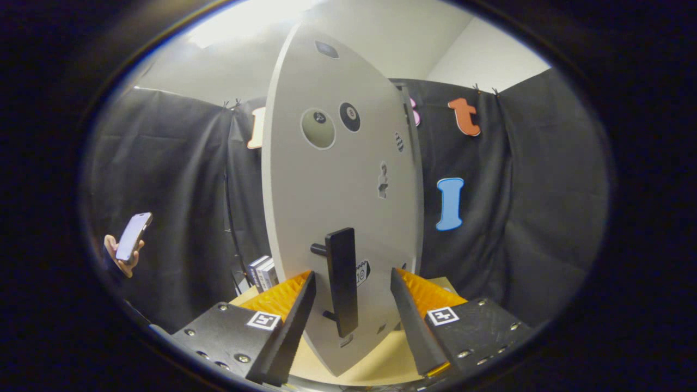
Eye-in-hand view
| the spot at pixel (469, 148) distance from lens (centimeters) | 77.2 |
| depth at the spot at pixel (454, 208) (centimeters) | 83.9 |
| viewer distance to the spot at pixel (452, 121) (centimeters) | 75.7 |
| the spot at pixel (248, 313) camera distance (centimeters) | 6.5 |
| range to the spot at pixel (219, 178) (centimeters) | 81.5 |
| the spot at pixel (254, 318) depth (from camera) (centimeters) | 6.2 |
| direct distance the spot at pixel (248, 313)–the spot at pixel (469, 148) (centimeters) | 106.4 |
